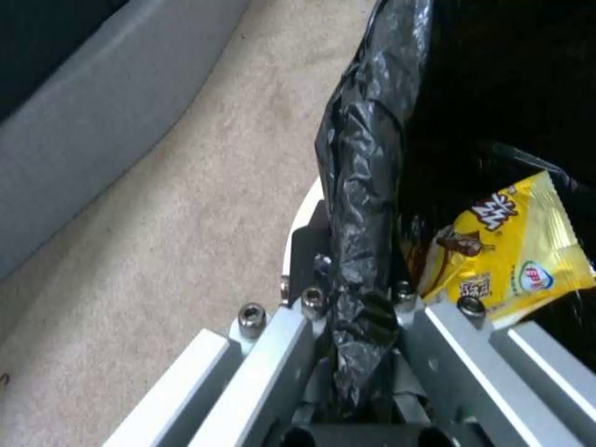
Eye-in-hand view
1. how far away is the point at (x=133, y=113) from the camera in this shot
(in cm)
The point at (x=133, y=113) sits about 54.8 cm away.
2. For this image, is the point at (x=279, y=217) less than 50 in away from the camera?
Yes.
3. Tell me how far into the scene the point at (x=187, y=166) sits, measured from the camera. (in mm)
571 mm.
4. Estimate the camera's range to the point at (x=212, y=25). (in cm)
Depth: 65.9 cm.
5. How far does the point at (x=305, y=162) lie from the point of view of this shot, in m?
Looks like 0.536 m.
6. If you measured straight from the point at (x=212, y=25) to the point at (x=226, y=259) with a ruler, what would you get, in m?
Around 0.421 m.
